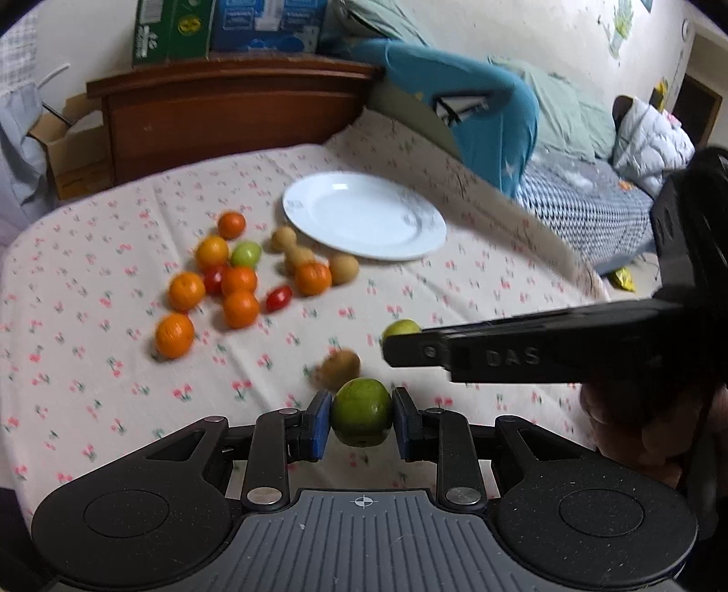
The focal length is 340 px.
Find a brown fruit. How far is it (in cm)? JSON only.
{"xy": [339, 364], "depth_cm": 23.6}
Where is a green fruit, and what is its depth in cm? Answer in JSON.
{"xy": [362, 412], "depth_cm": 13.2}
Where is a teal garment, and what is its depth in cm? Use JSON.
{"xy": [492, 119], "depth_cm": 36.9}
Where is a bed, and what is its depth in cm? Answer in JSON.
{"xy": [592, 201], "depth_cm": 68.9}
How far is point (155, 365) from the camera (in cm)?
22.0
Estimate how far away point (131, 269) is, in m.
0.278
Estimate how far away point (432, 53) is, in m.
0.411
